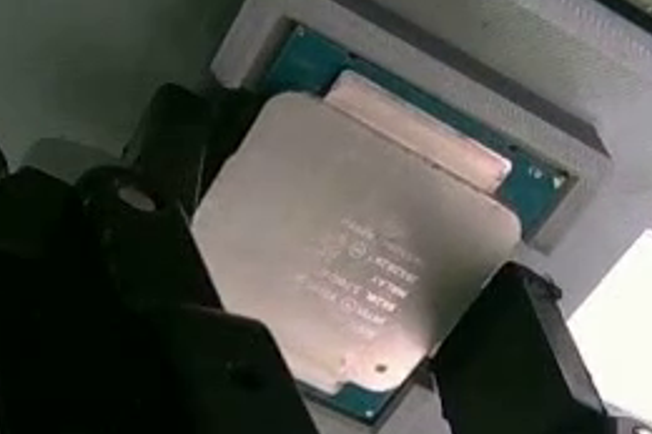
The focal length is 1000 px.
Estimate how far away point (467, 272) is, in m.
0.149
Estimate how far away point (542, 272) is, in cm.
16.4
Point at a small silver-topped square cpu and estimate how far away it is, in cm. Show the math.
Position in the image: (339, 239)
Endpoints: (224, 168), (452, 328)
Size in the image = sqrt((452 - 224)^2 + (328 - 168)^2) = 279 px
Physical size: about 4.3 cm
Depth = focal length * physical size / size in the image = 1000 * 4.3 / 279 = 15.4 cm
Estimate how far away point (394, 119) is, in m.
0.138
